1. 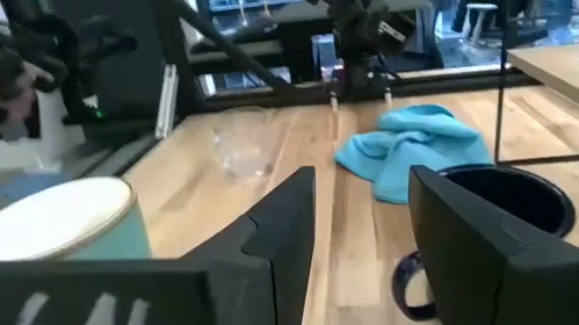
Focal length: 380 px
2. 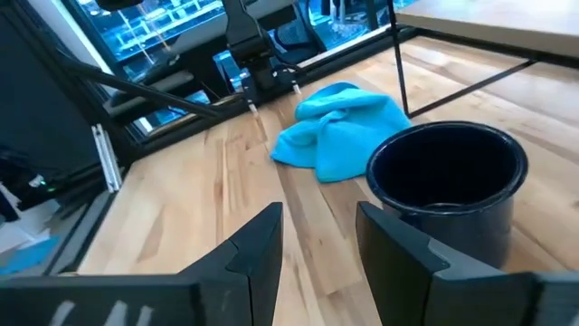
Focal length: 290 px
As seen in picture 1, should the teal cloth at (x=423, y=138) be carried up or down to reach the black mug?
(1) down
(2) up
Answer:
1
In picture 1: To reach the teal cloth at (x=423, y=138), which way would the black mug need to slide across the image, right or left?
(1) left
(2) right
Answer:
1
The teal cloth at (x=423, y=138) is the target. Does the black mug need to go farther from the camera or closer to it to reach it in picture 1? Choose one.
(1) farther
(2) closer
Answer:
1
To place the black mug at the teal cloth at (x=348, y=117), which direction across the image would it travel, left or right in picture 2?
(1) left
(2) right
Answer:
1
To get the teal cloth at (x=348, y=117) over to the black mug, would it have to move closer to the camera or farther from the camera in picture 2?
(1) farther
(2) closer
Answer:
2
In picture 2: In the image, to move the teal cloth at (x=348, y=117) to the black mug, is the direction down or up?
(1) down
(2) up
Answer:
1
